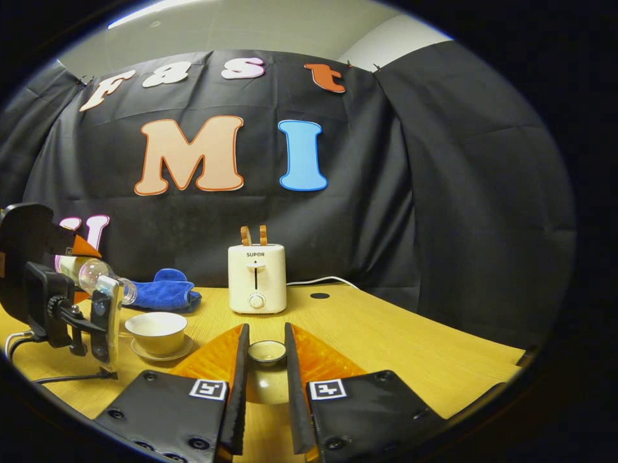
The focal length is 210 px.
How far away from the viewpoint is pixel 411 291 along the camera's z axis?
0.680 meters

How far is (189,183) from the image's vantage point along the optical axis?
0.581 m

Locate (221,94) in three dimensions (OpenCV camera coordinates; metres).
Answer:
(-0.317, -0.645, 0.609)

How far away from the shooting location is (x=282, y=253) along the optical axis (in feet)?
1.429

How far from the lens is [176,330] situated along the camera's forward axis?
0.645ft

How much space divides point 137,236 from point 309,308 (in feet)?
2.065

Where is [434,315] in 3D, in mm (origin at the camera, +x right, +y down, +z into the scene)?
(464, 323, 580)

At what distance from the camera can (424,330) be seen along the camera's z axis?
28.8 centimetres

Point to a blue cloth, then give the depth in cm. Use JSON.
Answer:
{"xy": [165, 293], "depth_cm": 37.5}

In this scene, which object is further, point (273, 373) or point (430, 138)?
point (430, 138)

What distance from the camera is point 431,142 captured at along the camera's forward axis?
618 mm

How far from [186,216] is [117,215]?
0.940 feet

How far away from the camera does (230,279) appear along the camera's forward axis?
1.378ft

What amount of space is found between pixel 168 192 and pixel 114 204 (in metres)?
0.241

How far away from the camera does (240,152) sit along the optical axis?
0.628 metres

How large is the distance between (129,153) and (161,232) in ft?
1.258

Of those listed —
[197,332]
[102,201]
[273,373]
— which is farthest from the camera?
[102,201]

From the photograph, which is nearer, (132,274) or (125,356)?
(125,356)

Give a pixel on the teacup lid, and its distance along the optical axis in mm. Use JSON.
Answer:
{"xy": [268, 353], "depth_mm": 109}
